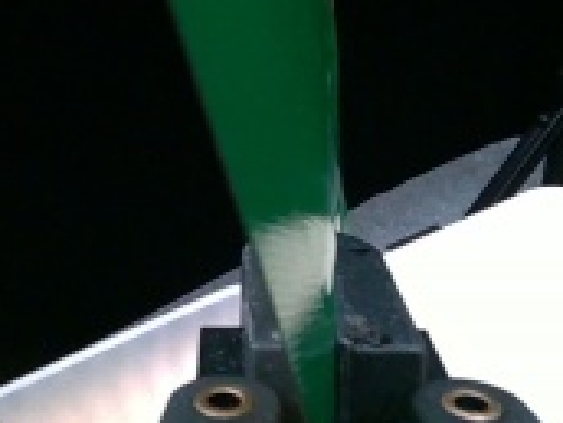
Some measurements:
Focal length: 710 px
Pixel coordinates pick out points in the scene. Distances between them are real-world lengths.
Operator: Measure how far pixel (126,195) and pixel (397,73) are from each other.
Robot: Approx. 444 millimetres
Operator: camera to pixel (126,195) longer than camera to pixel (407,159)? Return a boolean.
Robot: False
Operator: How much larger is the depth of pixel (518,168) than that of pixel (60,201)?
Robot: Approx. 378 millimetres
Operator: how far away is pixel (80,149) from the camera in this shot
Robot: Approx. 804 millimetres
Operator: Measure the straight-line distance from pixel (80,149) to pixel (328,385).
Robot: Approx. 771 millimetres
